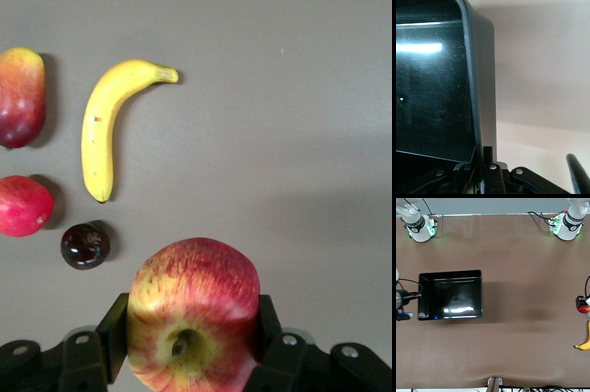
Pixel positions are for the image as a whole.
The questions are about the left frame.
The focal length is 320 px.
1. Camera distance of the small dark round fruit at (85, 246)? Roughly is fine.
Approximately 40 cm.
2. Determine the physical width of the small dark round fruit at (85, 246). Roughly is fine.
Best guess: 6 cm.
